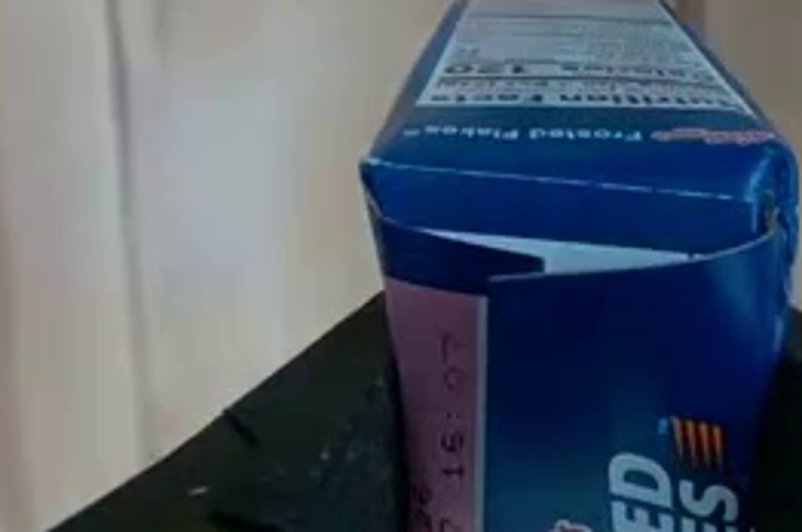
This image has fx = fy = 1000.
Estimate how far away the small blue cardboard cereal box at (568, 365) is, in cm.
8.6
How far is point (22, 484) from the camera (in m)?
0.28
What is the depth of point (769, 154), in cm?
8.8
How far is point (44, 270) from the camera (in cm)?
28.0
